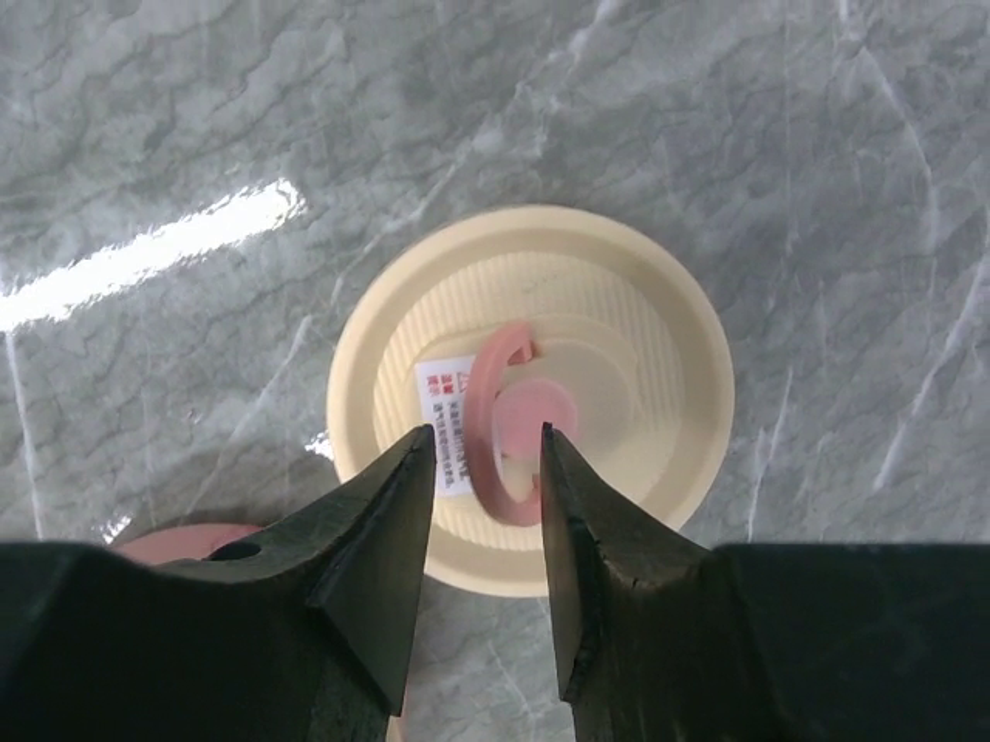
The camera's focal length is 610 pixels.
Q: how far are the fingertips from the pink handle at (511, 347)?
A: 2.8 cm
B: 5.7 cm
A
